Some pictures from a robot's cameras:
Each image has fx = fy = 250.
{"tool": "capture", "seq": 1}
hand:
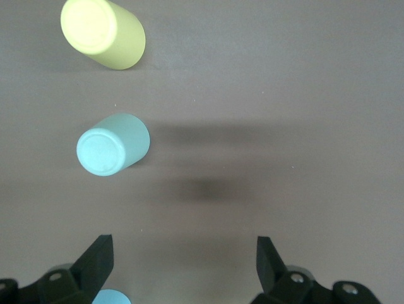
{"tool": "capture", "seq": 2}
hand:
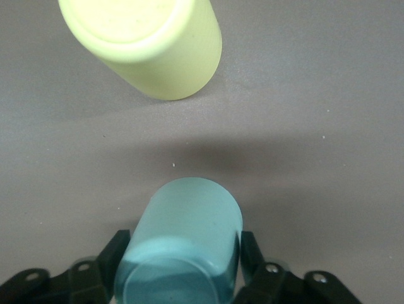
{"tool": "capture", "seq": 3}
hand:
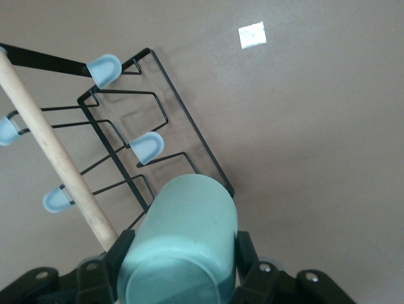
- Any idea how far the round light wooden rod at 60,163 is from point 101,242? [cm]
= 5.6
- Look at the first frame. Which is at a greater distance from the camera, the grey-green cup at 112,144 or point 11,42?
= point 11,42
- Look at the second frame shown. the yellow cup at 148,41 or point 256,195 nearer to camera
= yellow cup at 148,41
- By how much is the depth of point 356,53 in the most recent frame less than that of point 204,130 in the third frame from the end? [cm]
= 6.9
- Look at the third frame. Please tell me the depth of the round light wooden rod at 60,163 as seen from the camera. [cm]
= 15.1
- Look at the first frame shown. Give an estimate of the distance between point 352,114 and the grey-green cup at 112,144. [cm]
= 32.0
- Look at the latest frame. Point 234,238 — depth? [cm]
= 15.2
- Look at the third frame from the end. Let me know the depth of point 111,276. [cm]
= 41.3
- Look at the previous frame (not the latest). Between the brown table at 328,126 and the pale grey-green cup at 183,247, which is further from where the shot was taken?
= brown table
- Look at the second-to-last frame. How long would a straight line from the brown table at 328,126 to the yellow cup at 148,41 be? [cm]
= 13.8
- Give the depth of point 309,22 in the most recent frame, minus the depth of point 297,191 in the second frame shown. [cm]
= 10.0
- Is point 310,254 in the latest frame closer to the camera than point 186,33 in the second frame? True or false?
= False.
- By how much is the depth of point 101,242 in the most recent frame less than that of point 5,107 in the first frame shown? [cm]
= 18.5
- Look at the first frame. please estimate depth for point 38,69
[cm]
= 32.9
